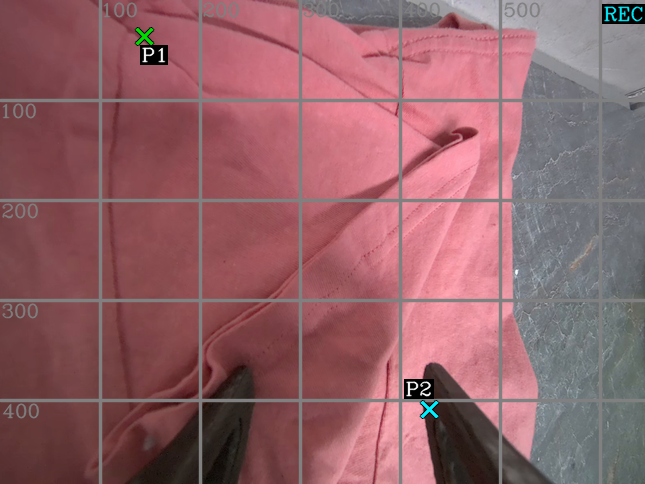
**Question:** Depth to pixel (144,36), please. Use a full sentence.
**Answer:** From the lens, pixel (144,36) is about 9.1 cm away.

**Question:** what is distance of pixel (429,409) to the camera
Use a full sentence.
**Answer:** The camera depth at pixel (429,409) is 8.8 cm.

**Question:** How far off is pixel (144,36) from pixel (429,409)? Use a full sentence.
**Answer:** The direct distance between pixel (429,409) and pixel (144,36) works out to 14.7 cm.

